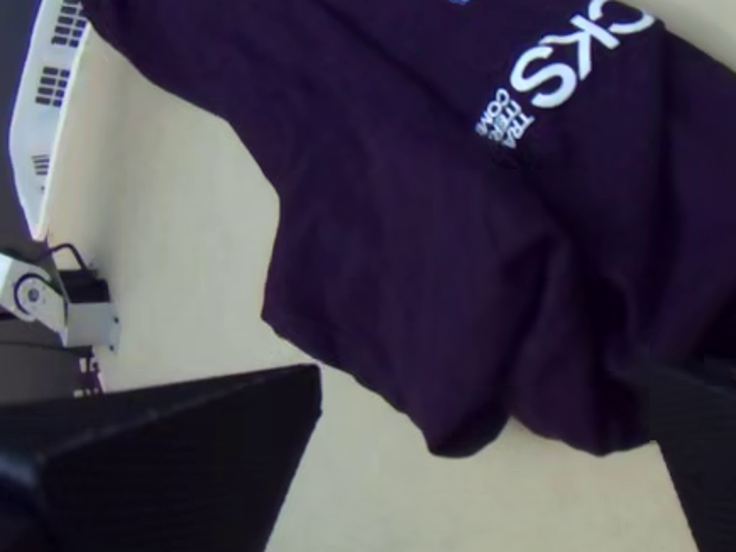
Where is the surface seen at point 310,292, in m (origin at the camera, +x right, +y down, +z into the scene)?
(-0.030, 0.008, 0.303)

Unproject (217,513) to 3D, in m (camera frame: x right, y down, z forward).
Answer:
(-0.023, 0.035, 0.079)

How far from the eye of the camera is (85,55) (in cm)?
68.7

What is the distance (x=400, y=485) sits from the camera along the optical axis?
328 mm

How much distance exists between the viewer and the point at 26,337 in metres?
1.33

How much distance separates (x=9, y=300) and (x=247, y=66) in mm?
398

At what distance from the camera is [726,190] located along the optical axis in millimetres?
164

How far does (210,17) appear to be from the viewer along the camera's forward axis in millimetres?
366

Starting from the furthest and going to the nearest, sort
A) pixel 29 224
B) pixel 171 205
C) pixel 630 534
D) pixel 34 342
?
pixel 34 342, pixel 29 224, pixel 171 205, pixel 630 534

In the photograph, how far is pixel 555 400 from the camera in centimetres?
21.1

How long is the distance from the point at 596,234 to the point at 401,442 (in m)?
0.18

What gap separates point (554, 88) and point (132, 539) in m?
0.21

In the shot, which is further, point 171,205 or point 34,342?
point 34,342

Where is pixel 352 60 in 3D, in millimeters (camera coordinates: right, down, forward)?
(-10, -108, 281)

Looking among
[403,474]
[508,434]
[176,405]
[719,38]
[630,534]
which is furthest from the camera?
[403,474]

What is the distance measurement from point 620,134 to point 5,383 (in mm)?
1618

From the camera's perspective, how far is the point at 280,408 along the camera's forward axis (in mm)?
98

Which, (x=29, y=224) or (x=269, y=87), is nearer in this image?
(x=269, y=87)

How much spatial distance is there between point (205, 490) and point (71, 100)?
79.6 cm

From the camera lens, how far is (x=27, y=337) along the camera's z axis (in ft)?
4.39

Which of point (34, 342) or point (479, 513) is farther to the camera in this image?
point (34, 342)

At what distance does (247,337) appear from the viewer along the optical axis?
42.0 centimetres

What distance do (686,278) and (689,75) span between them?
76mm
